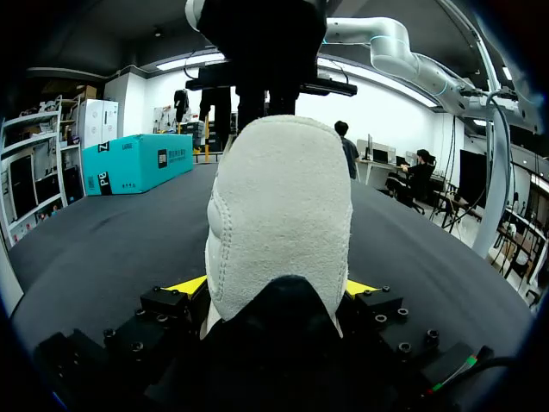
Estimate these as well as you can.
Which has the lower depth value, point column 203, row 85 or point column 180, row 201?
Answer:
point column 203, row 85
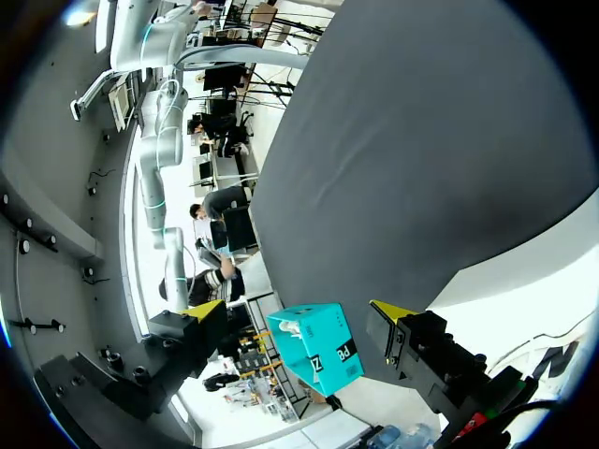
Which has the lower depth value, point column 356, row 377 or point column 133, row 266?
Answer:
point column 356, row 377
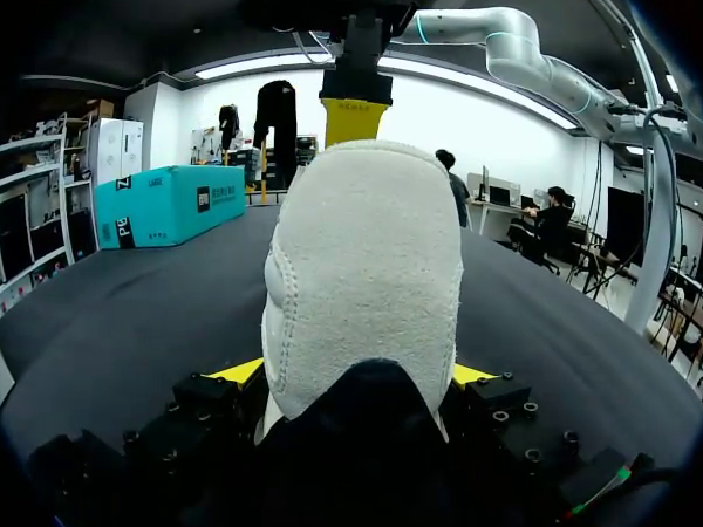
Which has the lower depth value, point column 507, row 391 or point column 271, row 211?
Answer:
point column 507, row 391
